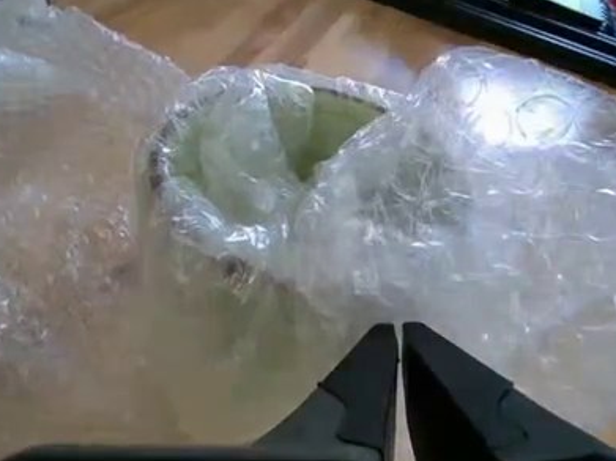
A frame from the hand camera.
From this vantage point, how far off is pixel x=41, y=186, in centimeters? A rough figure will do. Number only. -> 26
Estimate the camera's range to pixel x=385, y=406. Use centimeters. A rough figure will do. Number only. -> 7
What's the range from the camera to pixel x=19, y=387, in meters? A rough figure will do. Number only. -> 0.19
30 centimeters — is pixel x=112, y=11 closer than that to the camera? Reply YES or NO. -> NO
